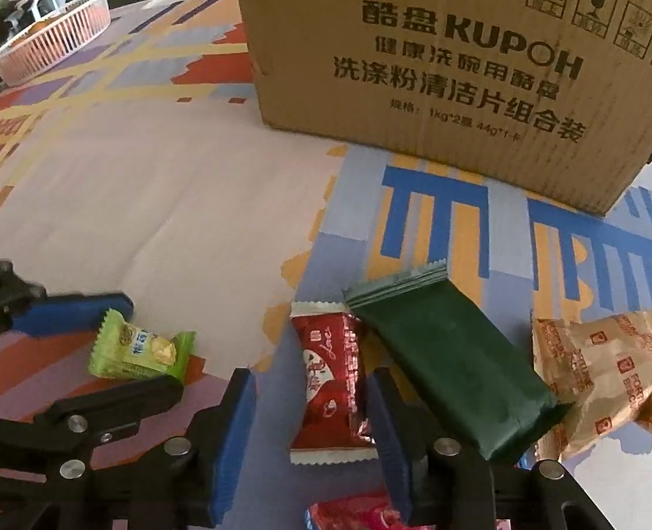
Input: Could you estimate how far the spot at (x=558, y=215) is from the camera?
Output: About 0.181 m.
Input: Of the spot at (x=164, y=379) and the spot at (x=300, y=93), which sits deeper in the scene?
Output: The spot at (x=300, y=93).
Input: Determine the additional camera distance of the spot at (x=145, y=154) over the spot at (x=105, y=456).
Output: About 0.103 m.
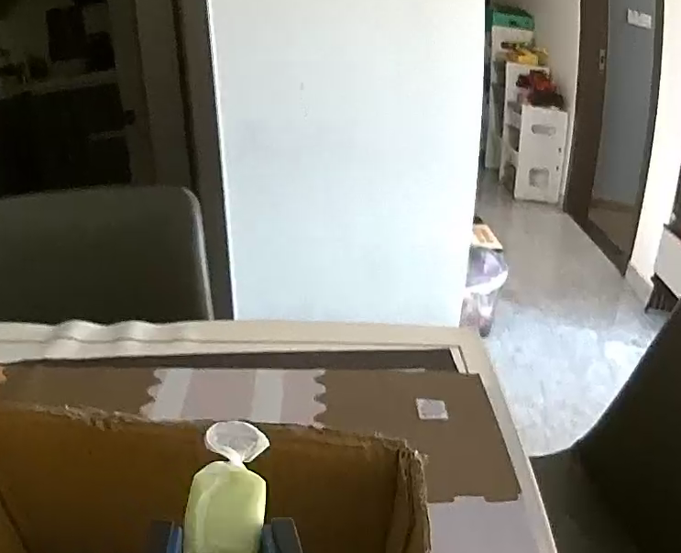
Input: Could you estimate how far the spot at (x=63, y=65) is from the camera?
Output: About 3.087 m.
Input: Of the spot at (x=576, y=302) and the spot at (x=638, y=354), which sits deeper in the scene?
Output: The spot at (x=576, y=302).
